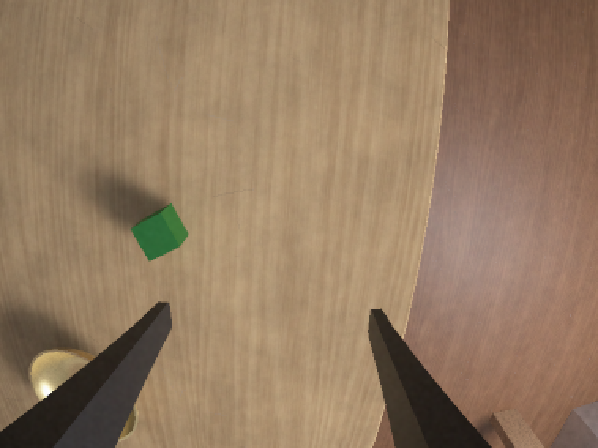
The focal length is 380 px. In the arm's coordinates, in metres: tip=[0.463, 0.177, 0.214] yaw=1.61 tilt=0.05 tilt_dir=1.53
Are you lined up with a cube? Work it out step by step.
Cube: pixel (160, 232)
Where the gripper would land: (275, 203)
Error right in the image ≈ -0.093 m
Error up in the image ≈ -0.018 m
Image right, in the arm's axes = (cos(yaw), sin(yaw)) = (cos(1.61), sin(1.61)) = (-0.039, 0.999)
Image up, in the arm's axes = (-sin(yaw), cos(yaw)) = (-0.999, -0.039)
Move = error right · image right + error up · image up = -0.093 · (-0.039, 0.999) + (-0.018) · (-0.999, -0.039) = (0.022, -0.092) m
Goal = tip + move = (0.463, 0.177) + (0.022, -0.092) = (0.485, 0.085) m
Length of the move = √(0.022² + (-0.092)²) = 0.095 m
Lined up (within 0.02 m)? 0.095 ≥ 0.02, so no
